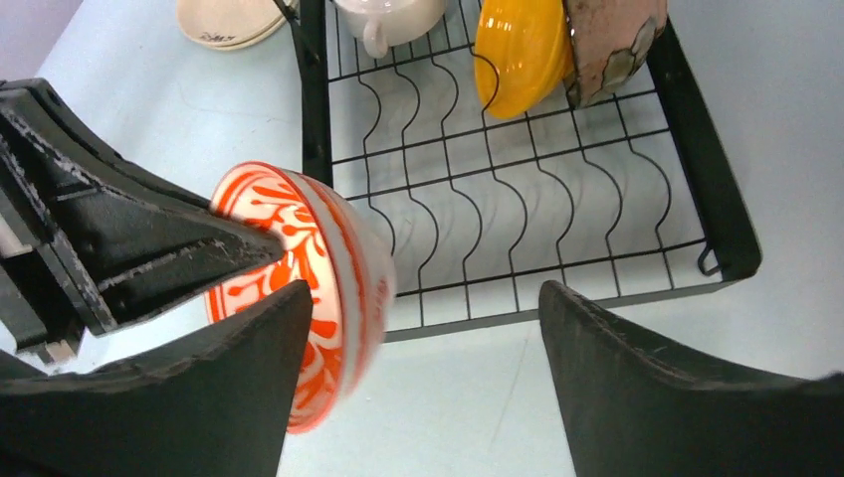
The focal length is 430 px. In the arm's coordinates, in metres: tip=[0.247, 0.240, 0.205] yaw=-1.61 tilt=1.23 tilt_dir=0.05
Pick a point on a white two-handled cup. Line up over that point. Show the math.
White two-handled cup: pixel (388, 22)
Where the gripper would land: (490, 342)
Gap right in the picture: about -0.066 m
Gap up in the picture: about 0.268 m
Picture right, in the arm's axes = (cos(yaw), sin(yaw)) = (cos(-1.61), sin(-1.61)) = (-0.039, -0.999)
Picture up, in the arm's axes = (-sin(yaw), cos(yaw)) = (0.999, -0.039)
Move = gap right * picture right + gap up * picture up = -0.066 * (-0.039, -0.999) + 0.268 * (0.999, -0.039) = (0.270, 0.055) m
New position = tip + move = (0.247, 0.240) + (0.270, 0.055) = (0.517, 0.295) m
Distance to move = sqrt(0.270^2 + 0.055^2) = 0.276 m
Lined up already (within 0.02 m)? 0.276 >= 0.02, so no
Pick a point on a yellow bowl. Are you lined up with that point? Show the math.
Yellow bowl: pixel (523, 40)
Where the gripper would land: (490, 342)
Gap right in the picture: about 0.045 m
Gap up in the picture: about 0.214 m
Picture right, in the arm's axes = (cos(yaw), sin(yaw)) = (cos(-1.61), sin(-1.61)) = (-0.039, -0.999)
Picture up, in the arm's axes = (-sin(yaw), cos(yaw)) = (0.999, -0.039)
Move = gap right * picture right + gap up * picture up = 0.045 * (-0.039, -0.999) + 0.214 * (0.999, -0.039) = (0.212, -0.053) m
New position = tip + move = (0.247, 0.240) + (0.212, -0.053) = (0.459, 0.187) m
Distance to move = sqrt(0.212^2 + (-0.053)^2) = 0.219 m
Lined up (within 0.02 m)? 0.219 >= 0.02, so no
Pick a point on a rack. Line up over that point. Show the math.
Rack: pixel (584, 198)
Where the gripper would land: (490, 342)
Gap right in the picture: about 0.079 m
Gap up in the picture: about 0.102 m
Picture right, in the arm's axes = (cos(yaw), sin(yaw)) = (cos(-1.61), sin(-1.61)) = (-0.039, -0.999)
Picture up, in the arm's axes = (-sin(yaw), cos(yaw)) = (0.999, -0.039)
Move = gap right * picture right + gap up * picture up = 0.079 * (-0.039, -0.999) + 0.102 * (0.999, -0.039) = (0.099, -0.083) m
New position = tip + move = (0.247, 0.240) + (0.099, -0.083) = (0.346, 0.157) m
Distance to move = sqrt(0.099^2 + (-0.083)^2) = 0.129 m
Lined up already (within 0.02 m)? 0.129 >= 0.02, so no
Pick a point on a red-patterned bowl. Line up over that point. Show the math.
Red-patterned bowl: pixel (274, 199)
Where the gripper would land: (490, 342)
Gap right in the picture: about -0.074 m
Gap up in the picture: about 0.049 m
Picture right, in the arm's axes = (cos(yaw), sin(yaw)) = (cos(-1.61), sin(-1.61)) = (-0.039, -0.999)
Picture up, in the arm's axes = (-sin(yaw), cos(yaw)) = (0.999, -0.039)
Move = gap right * picture right + gap up * picture up = -0.074 * (-0.039, -0.999) + 0.049 * (0.999, -0.039) = (0.052, 0.072) m
New position = tip + move = (0.247, 0.240) + (0.052, 0.072) = (0.299, 0.312) m
Distance to move = sqrt(0.052^2 + 0.072^2) = 0.089 m
Lined up already (within 0.02 m)? 0.089 >= 0.02, so no
